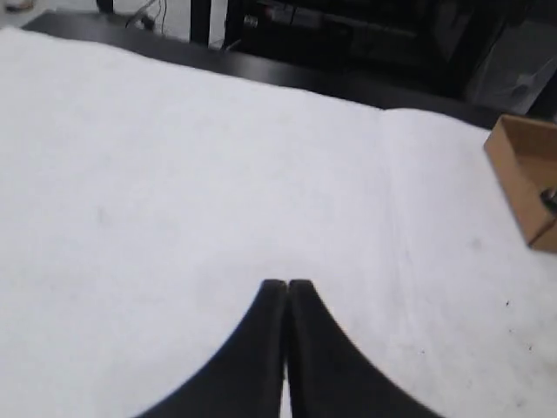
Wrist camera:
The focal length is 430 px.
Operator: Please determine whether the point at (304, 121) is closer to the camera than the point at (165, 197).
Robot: No
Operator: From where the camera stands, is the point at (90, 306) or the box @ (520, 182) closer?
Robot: The point at (90, 306)
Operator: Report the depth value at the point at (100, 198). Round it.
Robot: 32 centimetres
